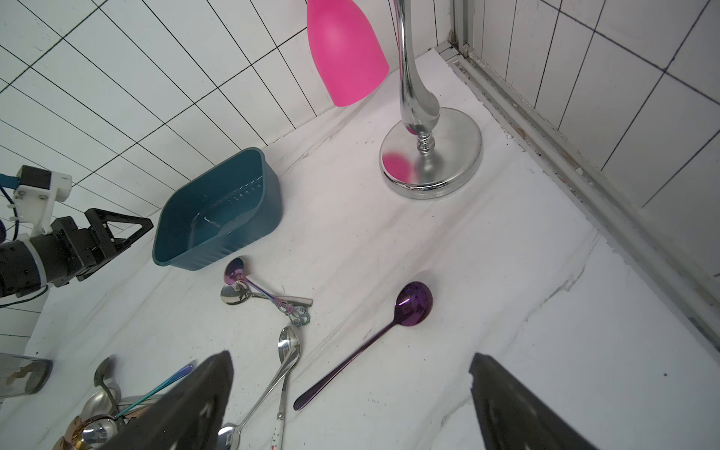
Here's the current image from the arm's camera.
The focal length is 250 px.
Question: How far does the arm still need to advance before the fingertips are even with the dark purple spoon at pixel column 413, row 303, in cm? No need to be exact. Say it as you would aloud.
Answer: Fifteen centimetres

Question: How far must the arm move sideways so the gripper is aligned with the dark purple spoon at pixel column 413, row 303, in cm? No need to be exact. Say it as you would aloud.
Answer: Seven centimetres to the right

